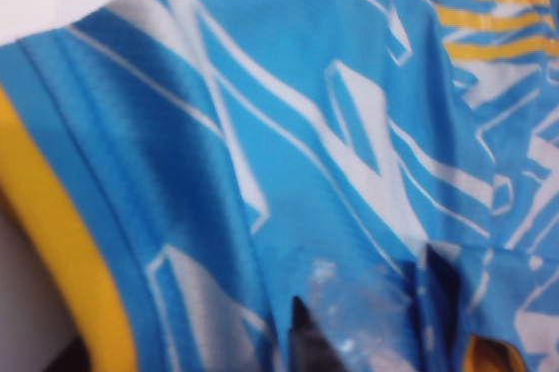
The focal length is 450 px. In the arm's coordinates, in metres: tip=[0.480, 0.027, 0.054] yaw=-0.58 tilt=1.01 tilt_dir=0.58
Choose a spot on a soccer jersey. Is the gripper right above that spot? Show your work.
Soccer jersey: pixel (334, 138)
Where the gripper would land: (158, 314)
Error right in the picture ≈ 0.061 m
Error up in the picture ≈ 0.060 m
Picture right, in the arm's axes = (cos(yaw), sin(yaw)) = (cos(-0.58), sin(-0.58)) = (0.836, -0.548)
Picture up, in the arm's axes = (-sin(yaw), cos(yaw)) = (0.548, 0.836)
Move = error right · picture right + error up · picture up = 0.061 · (0.836, -0.548) + 0.060 · (0.548, 0.836) = (0.084, 0.017) m
Target = tip + move = (0.480, 0.027) + (0.084, 0.017) = (0.564, 0.044) m
Distance to move = √(0.084² + 0.017²) = 0.086 m
Lined up (within 0.02 m)? 0.086 ≥ 0.02, so no
